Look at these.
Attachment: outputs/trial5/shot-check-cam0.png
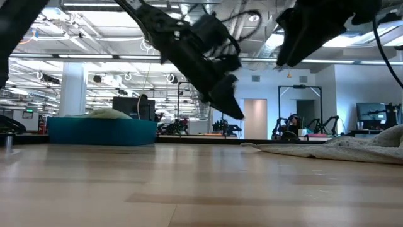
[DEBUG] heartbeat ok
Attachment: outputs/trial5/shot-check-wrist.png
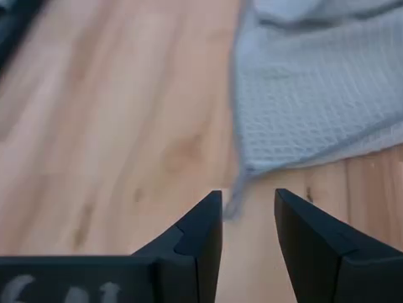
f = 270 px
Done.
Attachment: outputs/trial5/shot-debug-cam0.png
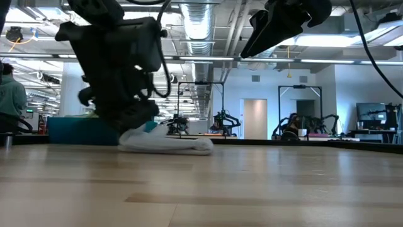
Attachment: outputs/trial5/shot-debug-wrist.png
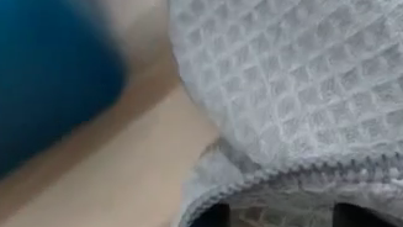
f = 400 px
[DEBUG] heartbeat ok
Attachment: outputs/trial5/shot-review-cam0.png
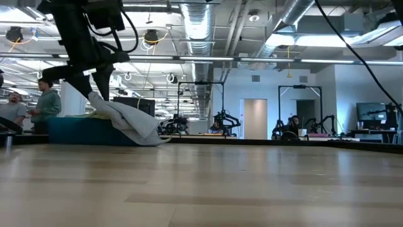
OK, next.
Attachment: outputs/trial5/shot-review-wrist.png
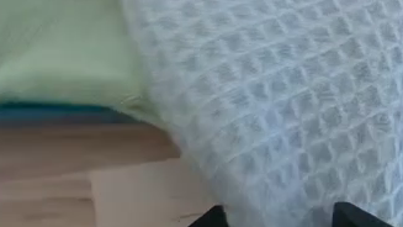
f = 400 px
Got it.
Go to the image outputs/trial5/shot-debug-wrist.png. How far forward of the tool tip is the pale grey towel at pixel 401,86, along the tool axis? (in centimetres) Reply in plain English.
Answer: Projected onto the approach axis, the distance from the fingertips to the pale grey towel at pixel 401,86 comes to 0.6 centimetres.
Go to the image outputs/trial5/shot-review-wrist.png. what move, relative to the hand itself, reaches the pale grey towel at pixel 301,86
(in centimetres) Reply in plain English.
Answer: Seen from the gripper's frame, the fingertips reach the pale grey towel at pixel 301,86 by moving 0.6 centimetres right, 3.4 centimetres up and 1.4 centimetres forward.
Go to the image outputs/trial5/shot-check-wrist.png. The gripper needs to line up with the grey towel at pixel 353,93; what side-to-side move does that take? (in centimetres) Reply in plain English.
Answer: Seen from the wrist camera, the grey towel at pixel 353,93 is offset from the fingertips by 9.0 centimetres right.
